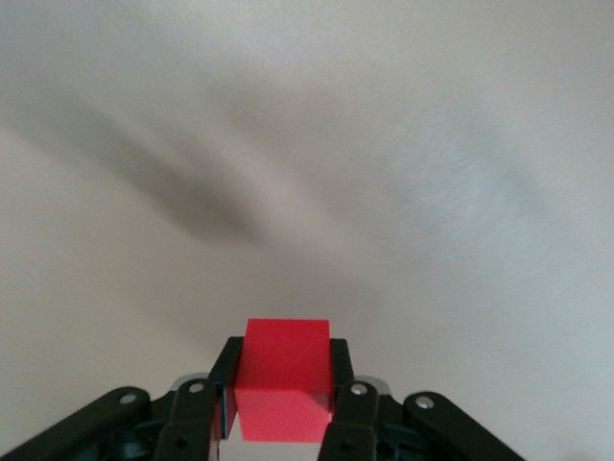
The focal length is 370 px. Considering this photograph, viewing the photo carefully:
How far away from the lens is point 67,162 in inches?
8.10

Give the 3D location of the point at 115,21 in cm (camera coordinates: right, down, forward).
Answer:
(-9.1, -10.0, 17.3)

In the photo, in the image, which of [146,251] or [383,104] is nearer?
[383,104]

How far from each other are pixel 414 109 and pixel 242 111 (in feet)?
0.294

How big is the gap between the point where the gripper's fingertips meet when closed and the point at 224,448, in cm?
21.6

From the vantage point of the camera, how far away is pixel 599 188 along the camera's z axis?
21.4 cm

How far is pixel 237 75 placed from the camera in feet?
0.605

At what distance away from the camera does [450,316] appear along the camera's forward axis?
0.846 ft

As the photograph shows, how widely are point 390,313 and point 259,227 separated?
0.109 m

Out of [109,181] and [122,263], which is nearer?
[109,181]

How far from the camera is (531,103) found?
0.192m

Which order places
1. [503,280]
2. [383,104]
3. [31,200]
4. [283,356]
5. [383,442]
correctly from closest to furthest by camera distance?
[383,442] < [283,356] < [383,104] < [31,200] < [503,280]

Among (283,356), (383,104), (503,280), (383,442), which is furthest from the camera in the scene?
(503,280)

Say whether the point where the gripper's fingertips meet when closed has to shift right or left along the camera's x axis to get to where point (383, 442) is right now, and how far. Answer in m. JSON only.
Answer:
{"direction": "right", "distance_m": 0.032}

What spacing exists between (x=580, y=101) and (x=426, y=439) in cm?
18.9

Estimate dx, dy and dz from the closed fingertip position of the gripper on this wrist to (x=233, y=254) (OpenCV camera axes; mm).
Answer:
(-38, -49, 70)

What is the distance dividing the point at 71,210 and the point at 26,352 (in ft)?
0.440

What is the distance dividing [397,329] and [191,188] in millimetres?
168

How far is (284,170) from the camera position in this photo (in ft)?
0.682

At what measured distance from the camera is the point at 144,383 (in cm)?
28.9

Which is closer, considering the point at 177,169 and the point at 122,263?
the point at 177,169

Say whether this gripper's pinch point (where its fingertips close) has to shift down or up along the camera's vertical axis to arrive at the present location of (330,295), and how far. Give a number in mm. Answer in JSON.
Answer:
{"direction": "up", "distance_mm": 22}

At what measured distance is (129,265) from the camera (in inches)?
9.36

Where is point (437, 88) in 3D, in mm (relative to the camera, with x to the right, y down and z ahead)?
(65, -74, 188)

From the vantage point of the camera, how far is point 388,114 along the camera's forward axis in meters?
0.194

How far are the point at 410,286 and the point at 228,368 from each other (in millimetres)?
148

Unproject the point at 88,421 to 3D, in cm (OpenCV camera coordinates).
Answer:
(-6.0, 5.1, 10.0)
